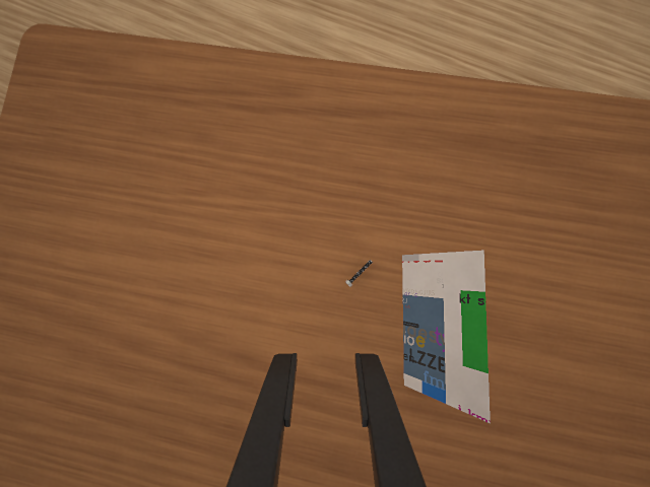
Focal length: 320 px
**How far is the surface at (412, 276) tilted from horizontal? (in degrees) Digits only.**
57

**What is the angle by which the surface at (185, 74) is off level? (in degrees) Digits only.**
0

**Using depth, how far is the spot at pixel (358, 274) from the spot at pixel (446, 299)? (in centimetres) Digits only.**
5.1

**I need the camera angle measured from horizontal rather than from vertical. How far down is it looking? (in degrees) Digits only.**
83

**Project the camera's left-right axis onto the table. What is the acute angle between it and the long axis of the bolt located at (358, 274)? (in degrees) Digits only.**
45

